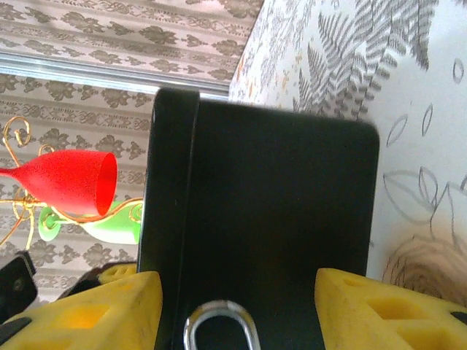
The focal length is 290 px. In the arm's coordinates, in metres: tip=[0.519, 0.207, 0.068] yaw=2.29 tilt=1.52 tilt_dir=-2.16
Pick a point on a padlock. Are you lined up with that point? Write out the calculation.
Padlock: at (217, 308)
Spot straight below the gripper: (382, 294)
Error right in the picture ≈ -0.010 m
Error up in the picture ≈ -0.005 m
Picture right, in the arm's axes = (cos(yaw), sin(yaw)) = (cos(2.29), sin(2.29)) = (-0.659, 0.752)
Picture up, in the arm's axes = (-sin(yaw), cos(yaw)) = (-0.752, -0.659)
Move = error right × picture right + error up × picture up = -0.010 × (-0.659, 0.752) + (-0.005) × (-0.752, -0.659) = (0.010, -0.004) m
New position = tip + move = (0.519, 0.207) + (0.010, -0.004) = (0.529, 0.203) m
Distance to move = √(0.010² + (-0.004)²) = 0.011 m
Lined up (within 0.02 m)? 0.011 < 0.02, so yes
